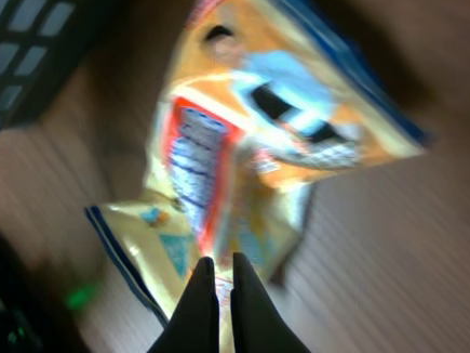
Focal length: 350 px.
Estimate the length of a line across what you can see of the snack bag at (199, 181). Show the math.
True size ≈ 18.7 cm
Edges: (118, 265), (339, 37)
Apparent size = √((339 - 118)² + (265 - 37)²) = 318 px
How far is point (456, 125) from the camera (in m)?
0.18
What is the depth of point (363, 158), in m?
0.16
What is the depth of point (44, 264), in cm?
32.7
